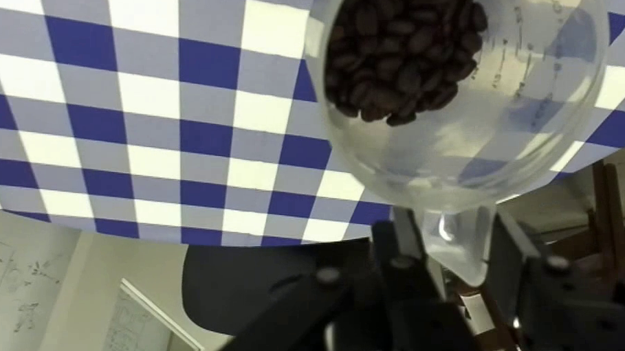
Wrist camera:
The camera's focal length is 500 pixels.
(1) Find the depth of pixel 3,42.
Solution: 37.6cm.
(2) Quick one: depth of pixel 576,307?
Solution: 9.8cm.
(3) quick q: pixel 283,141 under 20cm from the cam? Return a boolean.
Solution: False
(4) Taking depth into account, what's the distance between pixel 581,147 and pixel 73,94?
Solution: 42.7cm.
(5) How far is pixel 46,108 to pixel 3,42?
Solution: 6.1cm.
